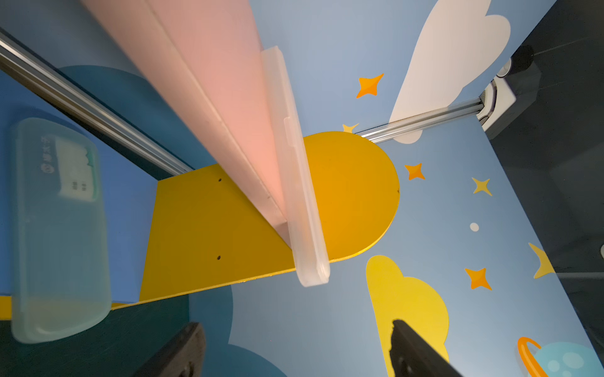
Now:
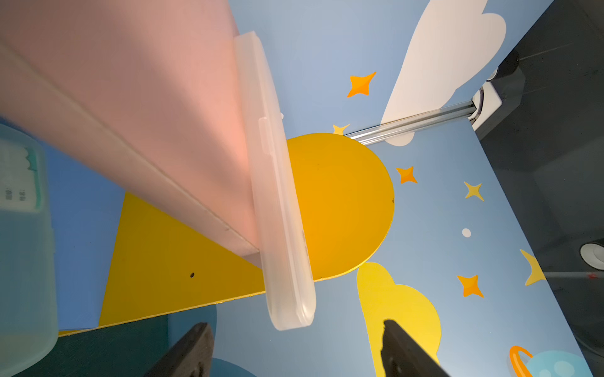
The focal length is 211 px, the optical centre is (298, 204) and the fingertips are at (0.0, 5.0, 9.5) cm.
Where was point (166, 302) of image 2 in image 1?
[197, 280]
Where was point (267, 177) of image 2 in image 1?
[292, 165]
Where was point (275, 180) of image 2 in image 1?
[299, 165]
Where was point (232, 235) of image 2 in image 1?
[271, 203]
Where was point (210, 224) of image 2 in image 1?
[258, 192]
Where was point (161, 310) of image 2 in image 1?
[192, 288]
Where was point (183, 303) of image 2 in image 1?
[212, 281]
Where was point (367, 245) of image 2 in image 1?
[375, 229]
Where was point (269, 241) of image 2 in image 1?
[294, 215]
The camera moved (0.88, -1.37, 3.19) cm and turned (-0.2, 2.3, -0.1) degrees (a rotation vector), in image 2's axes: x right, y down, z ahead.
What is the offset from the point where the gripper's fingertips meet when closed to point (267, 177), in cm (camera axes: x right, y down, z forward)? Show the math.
In image 1: (292, 165)
Lens distortion: small
Corrected for the turn = (292, 165) rotated by (0.2, -2.3, 0.1) degrees = (284, 164)
Parallax in x = 284 - 267 = 17 px
Pixels from centre = 284 - 298 = -14 px
Depth = (focal length * move right - pixels from centre * move ahead) / parallax = (211 * 0.88 - (-14) * 3.19) / 17 = (185.68 - (-44.66)) / 17 = 230.34 / 17 = 13.5 cm
Right of the camera = (x - centre x) * depth / focal length = (267 - 298) * 13.5 / 211 = -2.0 cm
Down from the camera = (y - centre y) * depth / focal length = (177 - 204) * 13.5 / 211 = -1.7 cm
From the fingertips = (right, down, depth) - fingertips = (-2.0, -1.7, 13.5) - (0.0, 5.0, 9.5) = (-2.0, -6.7, 4.0) cm
Between the fingers? no
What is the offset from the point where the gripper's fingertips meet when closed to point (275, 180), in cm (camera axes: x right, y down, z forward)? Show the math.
In image 1: (299, 165)
Lens distortion: small
Corrected for the turn = (299, 165) rotated by (0.2, -2.3, 0.1) degrees = (291, 164)
Parallax in x = 291 - 275 = 16 px
Pixels from centre = 291 - 298 = -7 px
Depth = (focal length * move right - pixels from centre * move ahead) / parallax = (211 * 0.88 - (-7) * 3.19) / 16 = (185.68 - (-22.33)) / 16 = 208.01 / 16 = 13.0 cm
Right of the camera = (x - centre x) * depth / focal length = (275 - 298) * 13.0 / 211 = -1.4 cm
Down from the camera = (y - centre y) * depth / focal length = (180 - 204) * 13.0 / 211 = -1.5 cm
From the fingertips = (right, down, depth) - fingertips = (-1.4, -1.5, 13.0) - (0.0, 5.0, 9.5) = (-1.4, -6.5, 3.5) cm
Between the fingers? no
